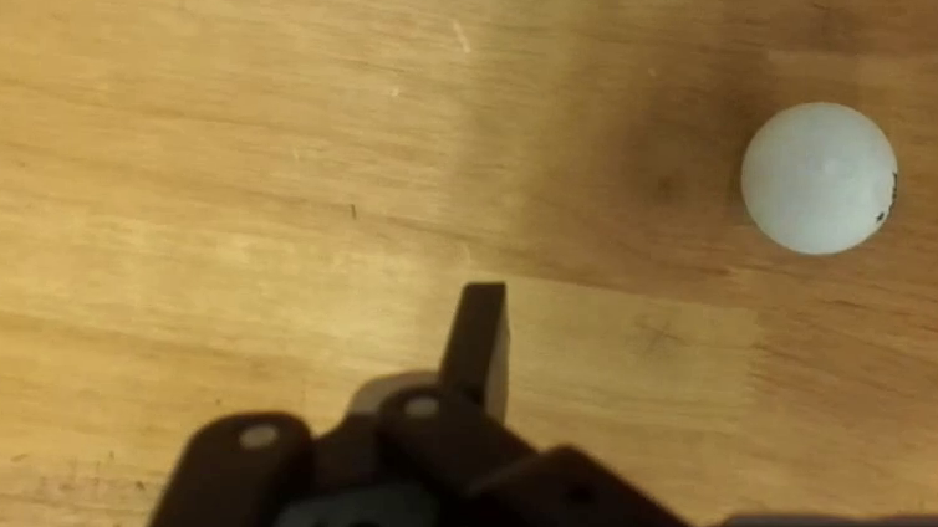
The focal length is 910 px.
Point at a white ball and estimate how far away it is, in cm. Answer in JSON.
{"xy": [819, 180], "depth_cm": 22.6}
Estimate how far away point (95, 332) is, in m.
0.264
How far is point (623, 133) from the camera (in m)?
0.257
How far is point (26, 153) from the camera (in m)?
0.252
